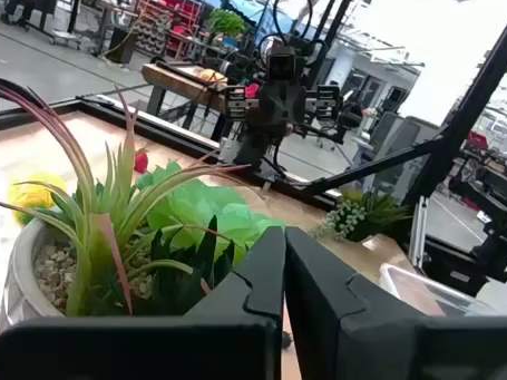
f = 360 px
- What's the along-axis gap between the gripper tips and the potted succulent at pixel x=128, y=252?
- 0.029 metres
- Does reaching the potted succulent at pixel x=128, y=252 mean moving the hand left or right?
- left
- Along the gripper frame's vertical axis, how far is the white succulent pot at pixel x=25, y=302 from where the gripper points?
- down by 0.037 metres
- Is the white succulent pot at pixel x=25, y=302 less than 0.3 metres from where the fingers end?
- yes
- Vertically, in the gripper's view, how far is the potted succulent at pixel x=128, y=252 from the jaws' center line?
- down by 0.020 metres
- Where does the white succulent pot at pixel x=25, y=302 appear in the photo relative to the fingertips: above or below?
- below
